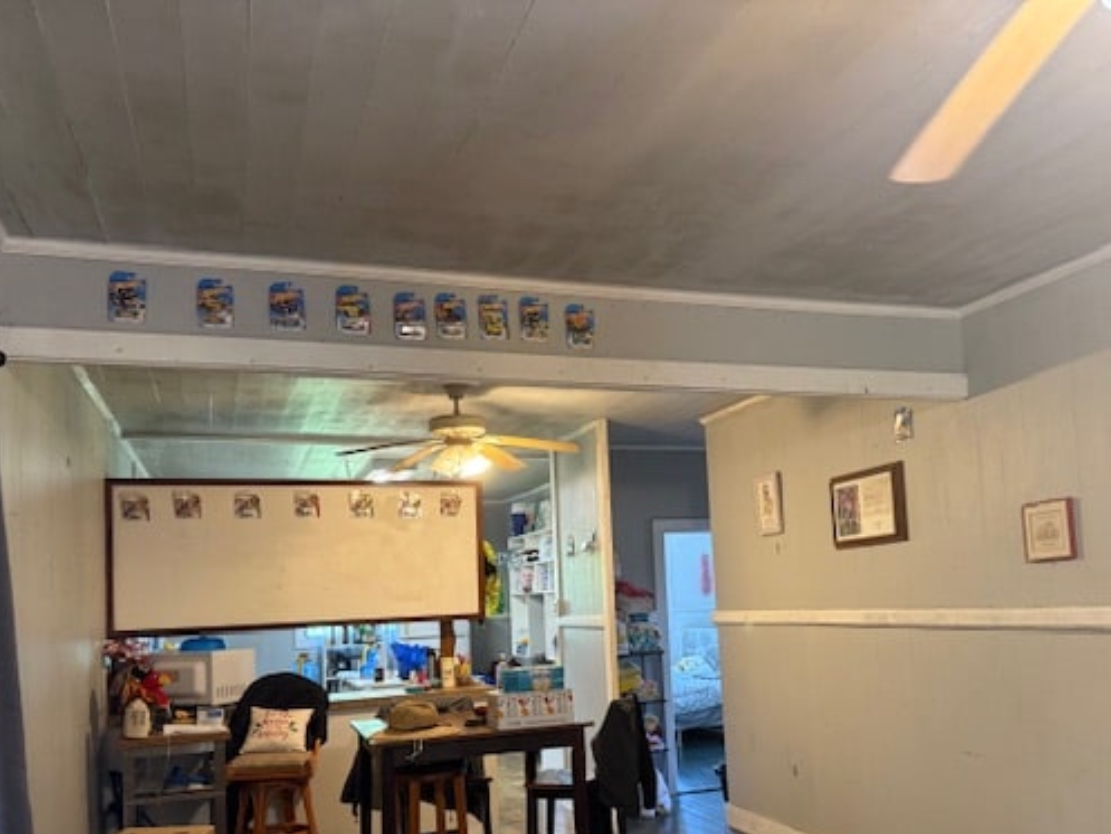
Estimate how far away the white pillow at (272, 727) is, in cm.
480.5
